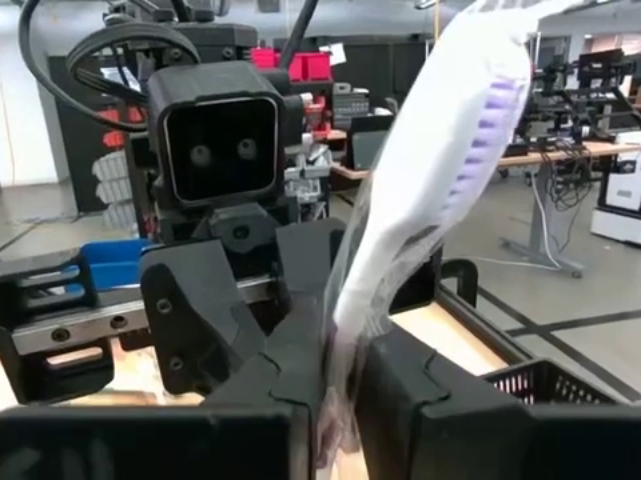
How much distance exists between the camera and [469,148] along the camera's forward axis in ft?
0.242

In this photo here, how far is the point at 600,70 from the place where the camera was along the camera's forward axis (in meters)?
3.652

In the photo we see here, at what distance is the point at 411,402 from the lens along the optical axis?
6.1 cm

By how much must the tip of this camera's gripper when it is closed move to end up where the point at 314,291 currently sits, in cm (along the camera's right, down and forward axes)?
(-0.4, -0.2, 3.8)

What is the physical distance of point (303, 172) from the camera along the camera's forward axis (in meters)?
2.196

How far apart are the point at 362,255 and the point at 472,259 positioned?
10.570 feet

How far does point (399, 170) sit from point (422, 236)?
13 mm

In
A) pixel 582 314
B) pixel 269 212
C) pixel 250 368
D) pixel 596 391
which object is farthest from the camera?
pixel 582 314

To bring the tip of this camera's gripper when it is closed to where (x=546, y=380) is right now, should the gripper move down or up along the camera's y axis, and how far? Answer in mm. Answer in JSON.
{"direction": "down", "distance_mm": 111}

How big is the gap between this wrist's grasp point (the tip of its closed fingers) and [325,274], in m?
0.043

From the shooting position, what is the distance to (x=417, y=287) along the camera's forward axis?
206 millimetres

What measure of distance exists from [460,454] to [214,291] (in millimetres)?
105

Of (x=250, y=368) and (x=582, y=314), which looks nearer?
(x=250, y=368)

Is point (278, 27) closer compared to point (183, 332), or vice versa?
point (183, 332)

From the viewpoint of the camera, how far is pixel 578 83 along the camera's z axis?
144.22 inches

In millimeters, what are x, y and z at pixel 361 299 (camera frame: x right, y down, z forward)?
(8, 11, 83)

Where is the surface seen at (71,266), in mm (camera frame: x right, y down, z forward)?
(-89, 9, 147)

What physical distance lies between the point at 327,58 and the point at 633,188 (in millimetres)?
2388

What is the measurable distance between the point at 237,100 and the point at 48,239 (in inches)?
157.77

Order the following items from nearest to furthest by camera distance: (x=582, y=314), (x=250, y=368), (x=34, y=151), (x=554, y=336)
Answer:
1. (x=250, y=368)
2. (x=554, y=336)
3. (x=582, y=314)
4. (x=34, y=151)

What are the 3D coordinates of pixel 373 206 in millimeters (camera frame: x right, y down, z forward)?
(10, -6, 82)

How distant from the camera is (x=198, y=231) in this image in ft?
0.553

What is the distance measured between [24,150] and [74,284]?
564.0cm

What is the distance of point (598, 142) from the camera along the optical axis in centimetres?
285.9

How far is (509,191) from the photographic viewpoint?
192.57 inches

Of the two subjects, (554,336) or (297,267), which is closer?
(297,267)

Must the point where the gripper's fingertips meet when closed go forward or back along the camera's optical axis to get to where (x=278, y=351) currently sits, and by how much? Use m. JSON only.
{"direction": "back", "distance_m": 0.035}
